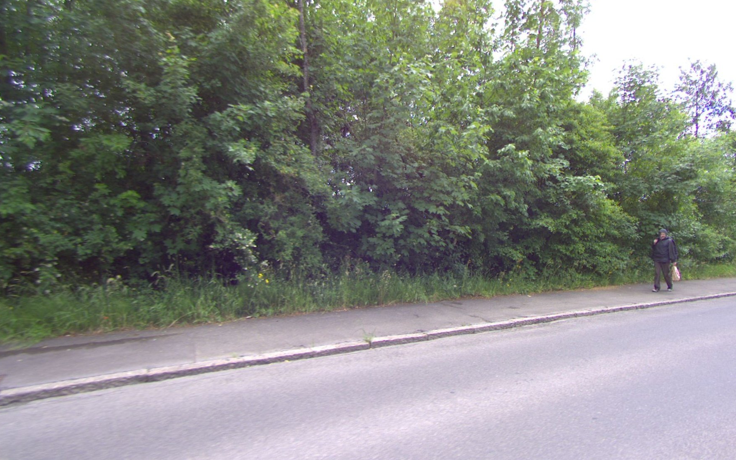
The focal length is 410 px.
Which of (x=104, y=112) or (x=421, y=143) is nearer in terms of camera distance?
(x=104, y=112)

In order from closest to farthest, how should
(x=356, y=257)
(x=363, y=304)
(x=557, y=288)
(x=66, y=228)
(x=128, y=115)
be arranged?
(x=66, y=228) < (x=128, y=115) < (x=363, y=304) < (x=356, y=257) < (x=557, y=288)

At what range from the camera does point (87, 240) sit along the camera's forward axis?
18.7ft

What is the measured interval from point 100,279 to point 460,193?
6905mm

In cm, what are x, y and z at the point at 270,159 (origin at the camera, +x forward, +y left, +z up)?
(680, 162, 113)

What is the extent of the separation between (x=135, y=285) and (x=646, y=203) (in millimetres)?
14806

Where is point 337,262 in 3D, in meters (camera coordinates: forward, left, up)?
(8.91, 0.66, -0.68)

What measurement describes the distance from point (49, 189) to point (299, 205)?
403 centimetres

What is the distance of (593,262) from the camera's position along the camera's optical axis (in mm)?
12410

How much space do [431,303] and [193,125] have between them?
203 inches

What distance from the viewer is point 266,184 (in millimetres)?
7990

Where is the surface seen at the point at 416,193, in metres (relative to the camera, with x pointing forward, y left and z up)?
(8.71, -1.01, 0.75)

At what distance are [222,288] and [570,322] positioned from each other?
6.04 metres

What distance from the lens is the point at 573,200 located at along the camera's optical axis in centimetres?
1084

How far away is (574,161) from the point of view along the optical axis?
11.9 meters

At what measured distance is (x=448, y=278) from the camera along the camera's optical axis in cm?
899

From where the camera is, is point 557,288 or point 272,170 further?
point 557,288

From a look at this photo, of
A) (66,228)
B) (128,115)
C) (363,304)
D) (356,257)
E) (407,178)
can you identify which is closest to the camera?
(66,228)

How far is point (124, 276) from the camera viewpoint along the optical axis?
6945mm

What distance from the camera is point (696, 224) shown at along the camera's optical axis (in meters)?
15.3

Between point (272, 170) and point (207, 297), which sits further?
point (272, 170)

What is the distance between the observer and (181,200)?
6443mm

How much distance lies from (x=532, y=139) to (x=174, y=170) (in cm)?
766
